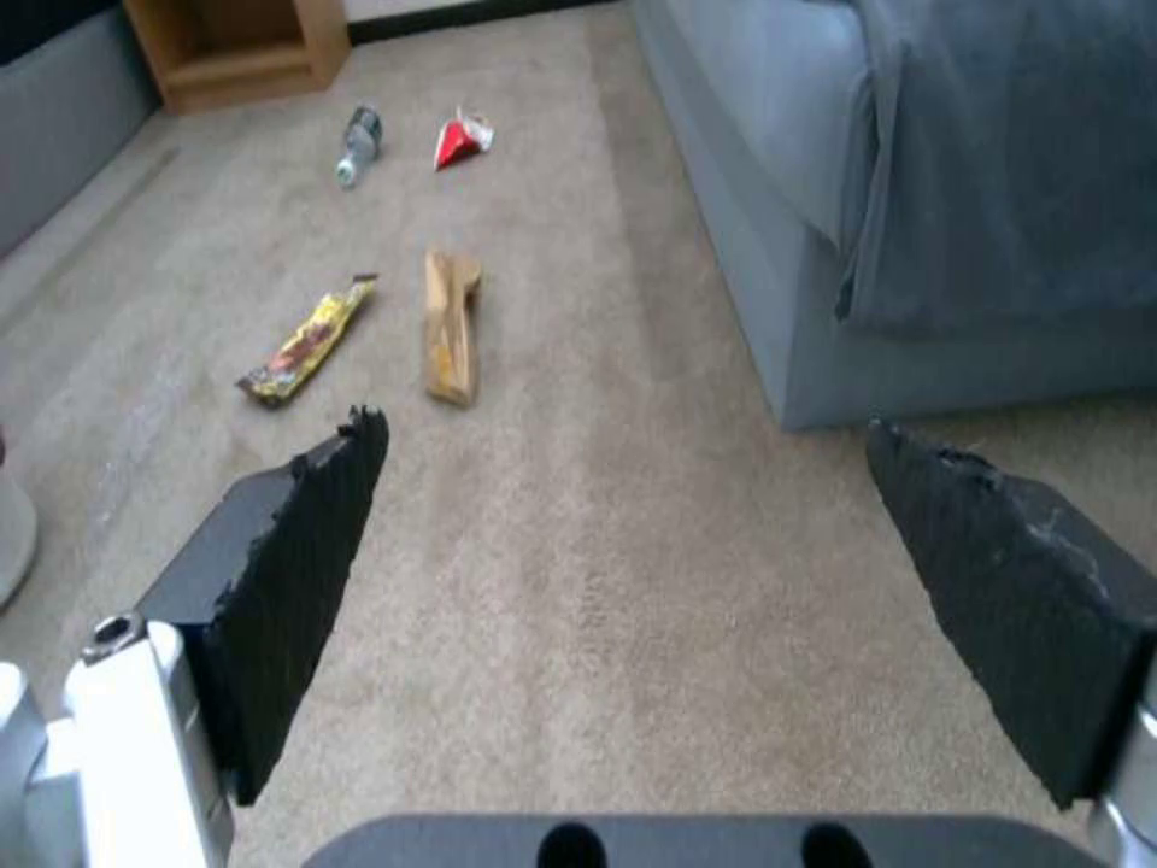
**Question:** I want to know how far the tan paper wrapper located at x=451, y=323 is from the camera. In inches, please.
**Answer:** Around 26.5 in.

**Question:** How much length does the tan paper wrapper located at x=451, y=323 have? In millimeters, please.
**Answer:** Around 175 mm.

